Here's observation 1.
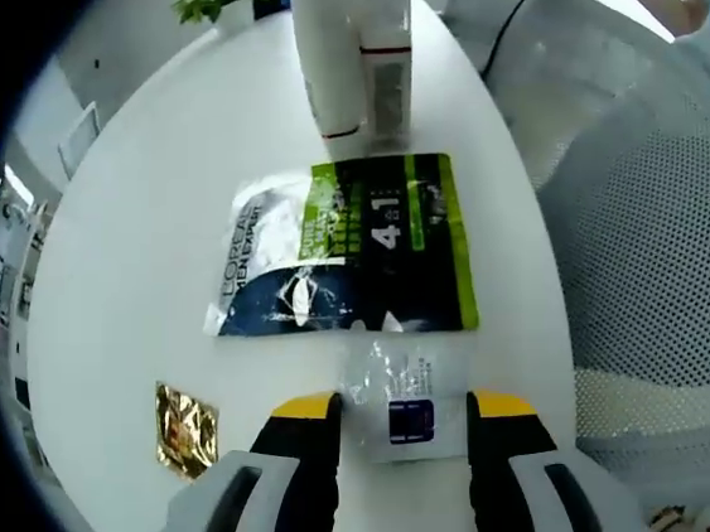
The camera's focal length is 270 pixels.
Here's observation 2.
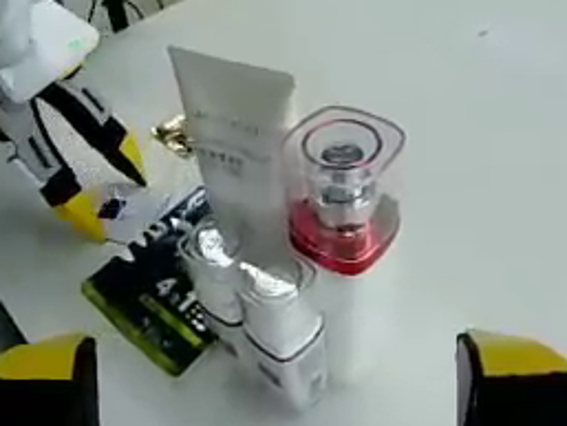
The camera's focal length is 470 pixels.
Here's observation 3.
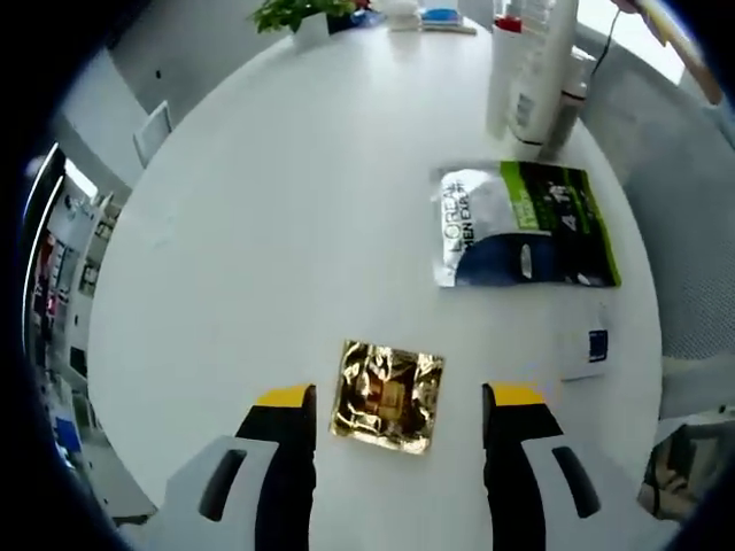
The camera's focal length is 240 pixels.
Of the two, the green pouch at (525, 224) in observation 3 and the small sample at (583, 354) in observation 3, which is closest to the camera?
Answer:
Should be the small sample.
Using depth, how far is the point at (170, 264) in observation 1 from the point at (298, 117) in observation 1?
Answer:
roughly 166 mm
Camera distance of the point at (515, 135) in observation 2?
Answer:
About 391 mm.
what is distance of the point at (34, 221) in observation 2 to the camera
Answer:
I'd say 379 mm.
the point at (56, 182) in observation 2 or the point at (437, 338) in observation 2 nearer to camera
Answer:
The closer one is the point at (437, 338) in observation 2.
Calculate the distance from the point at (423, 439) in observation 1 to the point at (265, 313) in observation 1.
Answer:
Somewhere around 106 mm.
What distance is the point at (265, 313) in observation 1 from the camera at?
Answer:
The camera is 143 mm from the point at (265, 313) in observation 1.
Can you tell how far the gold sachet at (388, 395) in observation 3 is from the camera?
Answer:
Roughly 136 mm.
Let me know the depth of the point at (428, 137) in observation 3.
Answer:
Maybe 205 mm.
